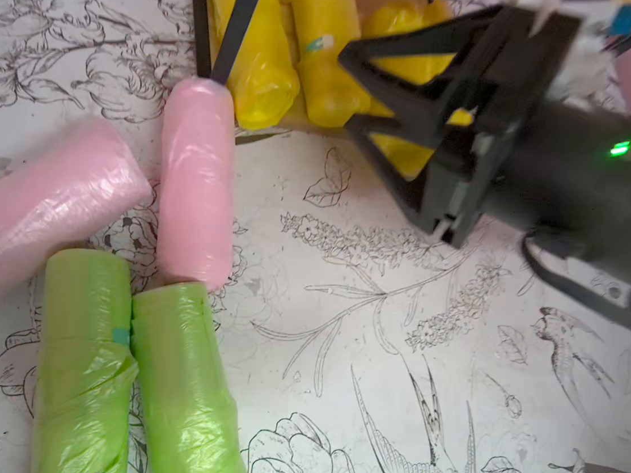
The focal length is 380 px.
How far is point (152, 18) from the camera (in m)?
0.324
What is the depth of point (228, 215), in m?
0.270
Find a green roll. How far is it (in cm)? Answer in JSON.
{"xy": [189, 407], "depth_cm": 22.3}
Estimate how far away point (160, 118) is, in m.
0.307
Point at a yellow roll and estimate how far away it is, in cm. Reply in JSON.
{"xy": [265, 85], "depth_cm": 28.0}
